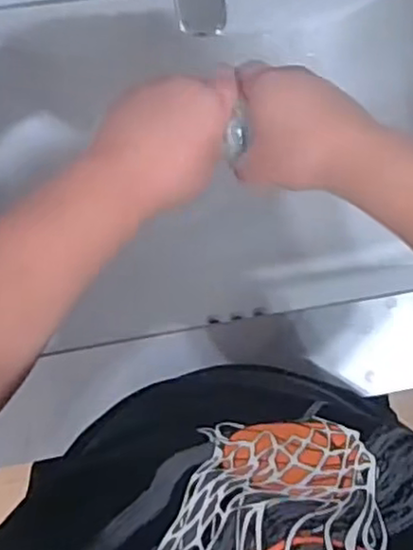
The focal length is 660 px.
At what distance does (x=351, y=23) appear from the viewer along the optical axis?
663 mm

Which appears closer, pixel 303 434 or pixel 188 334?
pixel 303 434

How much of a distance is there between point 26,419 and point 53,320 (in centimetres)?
26.8

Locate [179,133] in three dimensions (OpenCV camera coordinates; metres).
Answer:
(-0.017, -0.092, 0.428)

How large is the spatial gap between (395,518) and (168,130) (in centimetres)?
26.5

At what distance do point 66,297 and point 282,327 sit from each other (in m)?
0.263

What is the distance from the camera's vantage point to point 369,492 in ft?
1.070

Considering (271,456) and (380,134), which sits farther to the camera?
(380,134)

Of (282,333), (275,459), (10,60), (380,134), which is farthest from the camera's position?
(10,60)

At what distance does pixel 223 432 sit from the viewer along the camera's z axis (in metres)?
0.379

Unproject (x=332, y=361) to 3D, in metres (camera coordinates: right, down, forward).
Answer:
(0.115, 0.078, 0.599)

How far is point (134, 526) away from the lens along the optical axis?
1.125 ft

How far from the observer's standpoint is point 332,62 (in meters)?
0.691

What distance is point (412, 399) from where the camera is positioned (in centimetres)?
149.0

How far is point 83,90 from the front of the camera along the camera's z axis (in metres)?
0.715

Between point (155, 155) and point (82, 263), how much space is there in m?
0.084

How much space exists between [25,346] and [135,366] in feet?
0.817

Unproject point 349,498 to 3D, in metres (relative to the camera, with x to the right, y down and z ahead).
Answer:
(0.070, 0.109, 0.321)

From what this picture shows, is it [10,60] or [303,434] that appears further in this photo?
[10,60]

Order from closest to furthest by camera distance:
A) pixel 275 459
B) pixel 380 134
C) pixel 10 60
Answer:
1. pixel 275 459
2. pixel 380 134
3. pixel 10 60

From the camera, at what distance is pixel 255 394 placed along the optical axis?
0.478 meters

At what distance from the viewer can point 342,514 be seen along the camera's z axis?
0.999 ft

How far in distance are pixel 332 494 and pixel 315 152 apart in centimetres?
21.1
